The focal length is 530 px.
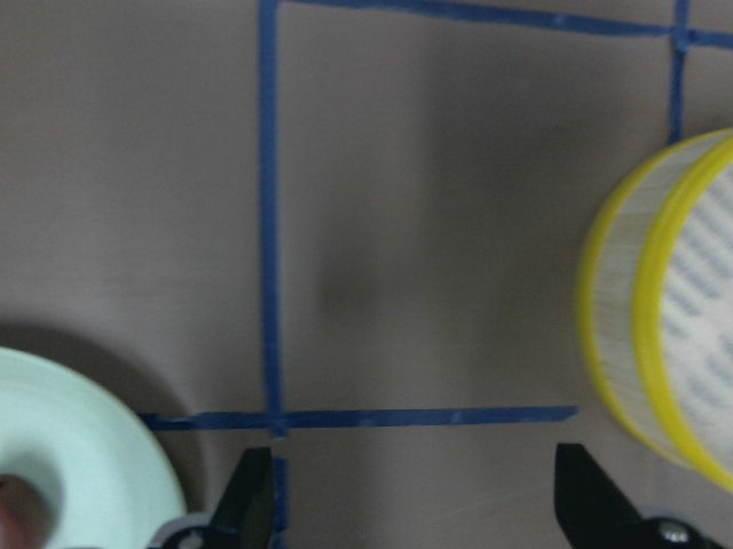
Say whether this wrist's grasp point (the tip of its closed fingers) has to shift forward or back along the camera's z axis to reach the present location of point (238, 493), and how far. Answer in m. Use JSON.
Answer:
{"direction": "back", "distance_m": 0.036}

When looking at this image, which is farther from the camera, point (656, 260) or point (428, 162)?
point (428, 162)

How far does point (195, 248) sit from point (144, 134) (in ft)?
0.21

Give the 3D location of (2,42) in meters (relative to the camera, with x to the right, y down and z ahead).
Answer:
(-0.180, -0.115, 0.259)

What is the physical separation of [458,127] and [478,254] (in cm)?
7.1

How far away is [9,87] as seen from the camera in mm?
261

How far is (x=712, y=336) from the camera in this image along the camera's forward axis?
0.26 metres

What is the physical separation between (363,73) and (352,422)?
7.51 inches

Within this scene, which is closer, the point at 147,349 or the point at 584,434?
the point at 147,349

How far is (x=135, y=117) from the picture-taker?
0.885ft

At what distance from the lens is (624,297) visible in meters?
0.27

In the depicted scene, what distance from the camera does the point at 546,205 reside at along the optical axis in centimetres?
30.1

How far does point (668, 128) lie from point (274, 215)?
0.23 metres

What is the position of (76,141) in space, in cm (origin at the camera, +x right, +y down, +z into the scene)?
(-14.8, -6.8, 26.7)

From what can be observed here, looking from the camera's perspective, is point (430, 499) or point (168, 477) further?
point (430, 499)

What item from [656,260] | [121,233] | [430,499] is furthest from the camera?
[430,499]

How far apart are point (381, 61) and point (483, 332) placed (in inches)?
6.27

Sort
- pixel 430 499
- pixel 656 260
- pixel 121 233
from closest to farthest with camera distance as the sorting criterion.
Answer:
pixel 656 260 → pixel 121 233 → pixel 430 499

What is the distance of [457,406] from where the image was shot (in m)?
0.31

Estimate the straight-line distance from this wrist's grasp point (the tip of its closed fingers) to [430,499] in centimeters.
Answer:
16.8

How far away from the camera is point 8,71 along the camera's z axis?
0.855 ft

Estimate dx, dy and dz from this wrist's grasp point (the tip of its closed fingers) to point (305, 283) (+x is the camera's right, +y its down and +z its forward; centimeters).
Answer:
(-4.7, -5.4, 12.8)

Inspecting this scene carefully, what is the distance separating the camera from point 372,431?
0.30m

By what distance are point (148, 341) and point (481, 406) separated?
7.41 inches

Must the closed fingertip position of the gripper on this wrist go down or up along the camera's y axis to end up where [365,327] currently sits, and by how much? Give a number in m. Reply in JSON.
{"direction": "up", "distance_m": 0.029}

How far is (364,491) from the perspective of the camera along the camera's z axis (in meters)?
0.30

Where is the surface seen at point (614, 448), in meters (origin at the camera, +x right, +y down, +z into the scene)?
(0.148, 0.104, 0.320)
